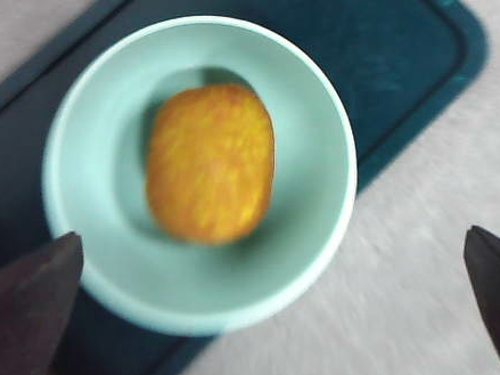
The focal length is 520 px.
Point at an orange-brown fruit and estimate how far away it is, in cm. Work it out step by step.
Location: (212, 163)
Edge pixels: (210, 84), (210, 244)
Span in pixels = 244 - 84 = 160 px
Physical span ≈ 7.0 cm
Distance from the camera = focal length × physical span / span in pixels = 520 × 7.0 / 160 = 22.8 cm
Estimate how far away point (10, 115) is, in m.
0.263
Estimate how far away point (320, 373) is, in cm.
25.3
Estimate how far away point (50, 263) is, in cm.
10.7
